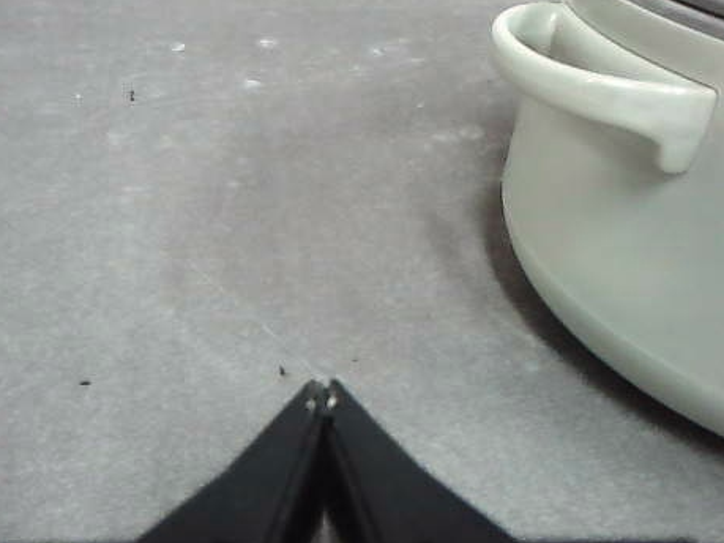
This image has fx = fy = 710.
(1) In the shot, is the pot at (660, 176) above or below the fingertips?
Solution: Above.
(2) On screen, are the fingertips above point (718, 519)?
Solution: Yes.
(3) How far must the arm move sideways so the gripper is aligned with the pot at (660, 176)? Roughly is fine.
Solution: 95 millimeters right.
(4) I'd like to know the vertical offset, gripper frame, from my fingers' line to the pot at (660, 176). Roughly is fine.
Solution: 23 millimeters up.
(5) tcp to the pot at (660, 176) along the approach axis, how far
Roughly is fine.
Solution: 82 millimeters.
